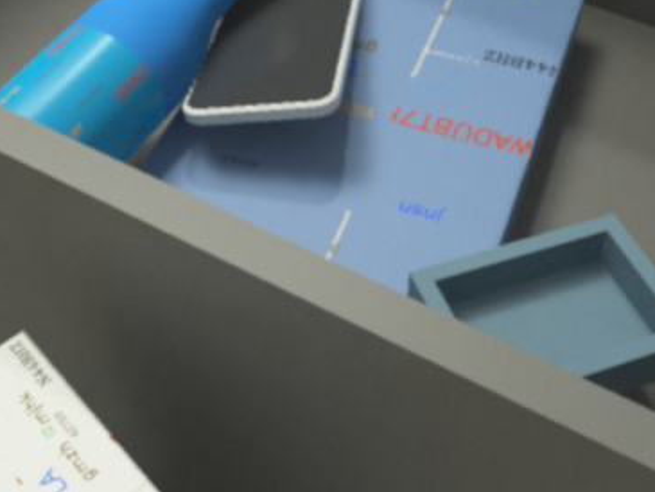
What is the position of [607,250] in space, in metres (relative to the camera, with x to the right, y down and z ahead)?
(0.118, 0.002, 0.437)

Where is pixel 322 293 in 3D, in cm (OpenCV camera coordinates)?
(-0.1, 1.0, 21.5)

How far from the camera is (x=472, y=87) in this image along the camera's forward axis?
0.514 meters

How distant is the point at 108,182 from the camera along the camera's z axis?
0.235 meters

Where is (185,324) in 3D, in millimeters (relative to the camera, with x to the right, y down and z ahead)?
(-34, 19, 254)

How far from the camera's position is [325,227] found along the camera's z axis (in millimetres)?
461

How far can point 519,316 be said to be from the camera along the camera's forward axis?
42.6 centimetres

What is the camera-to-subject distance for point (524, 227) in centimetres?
50.3

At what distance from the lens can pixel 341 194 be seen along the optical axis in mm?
472

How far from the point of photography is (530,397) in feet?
0.655

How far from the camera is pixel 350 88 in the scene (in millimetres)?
515

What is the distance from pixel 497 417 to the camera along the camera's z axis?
0.207m
